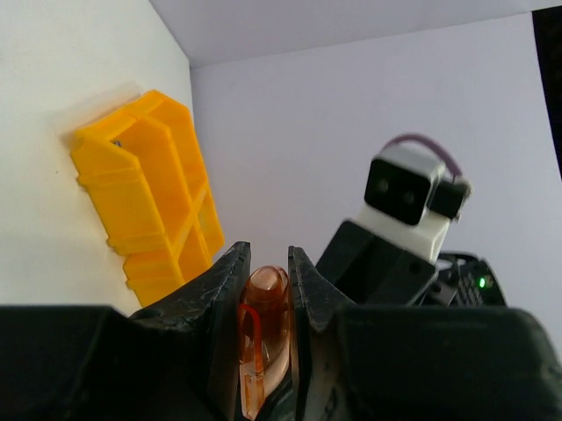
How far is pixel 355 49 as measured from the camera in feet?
2.92

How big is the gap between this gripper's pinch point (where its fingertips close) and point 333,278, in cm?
6.4

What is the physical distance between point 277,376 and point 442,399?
0.403ft

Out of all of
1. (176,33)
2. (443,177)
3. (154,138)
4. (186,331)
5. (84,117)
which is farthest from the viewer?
(176,33)

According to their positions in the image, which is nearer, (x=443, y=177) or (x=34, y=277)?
(x=443, y=177)

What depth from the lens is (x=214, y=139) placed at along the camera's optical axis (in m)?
0.90

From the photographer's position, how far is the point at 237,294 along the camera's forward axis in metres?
0.12

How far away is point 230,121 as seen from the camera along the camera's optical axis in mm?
905

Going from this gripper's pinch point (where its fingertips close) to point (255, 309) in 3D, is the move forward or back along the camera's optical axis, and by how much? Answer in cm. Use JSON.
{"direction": "back", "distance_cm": 2.4}

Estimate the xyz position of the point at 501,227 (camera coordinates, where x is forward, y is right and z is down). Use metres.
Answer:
(0.814, 0.526, 0.033)

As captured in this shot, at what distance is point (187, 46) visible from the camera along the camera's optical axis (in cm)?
84.1

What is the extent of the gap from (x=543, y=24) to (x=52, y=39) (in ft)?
4.08

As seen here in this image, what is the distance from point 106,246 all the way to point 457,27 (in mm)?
950

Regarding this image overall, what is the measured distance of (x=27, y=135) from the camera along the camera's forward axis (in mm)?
333

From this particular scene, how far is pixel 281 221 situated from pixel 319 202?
10.6 centimetres

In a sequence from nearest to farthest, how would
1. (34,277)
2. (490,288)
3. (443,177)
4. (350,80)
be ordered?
(443,177)
(490,288)
(34,277)
(350,80)

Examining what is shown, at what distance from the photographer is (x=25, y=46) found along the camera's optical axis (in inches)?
13.55

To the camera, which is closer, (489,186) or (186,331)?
(186,331)

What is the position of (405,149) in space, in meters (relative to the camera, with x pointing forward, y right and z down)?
(0.221, 0.080, -0.041)

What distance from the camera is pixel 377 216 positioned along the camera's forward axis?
0.756ft

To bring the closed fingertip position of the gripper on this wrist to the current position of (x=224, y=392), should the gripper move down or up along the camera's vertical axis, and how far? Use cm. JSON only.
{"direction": "down", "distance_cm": 3.7}

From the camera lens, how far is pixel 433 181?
20.3cm

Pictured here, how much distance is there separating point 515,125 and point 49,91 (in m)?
0.95

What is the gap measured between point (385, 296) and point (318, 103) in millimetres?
775

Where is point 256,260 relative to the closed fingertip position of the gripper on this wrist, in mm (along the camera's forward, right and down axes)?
(714, -54, 102)

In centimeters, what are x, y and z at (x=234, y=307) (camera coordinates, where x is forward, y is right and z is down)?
(11.3, -1.5, 3.1)

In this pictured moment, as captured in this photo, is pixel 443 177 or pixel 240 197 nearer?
pixel 443 177
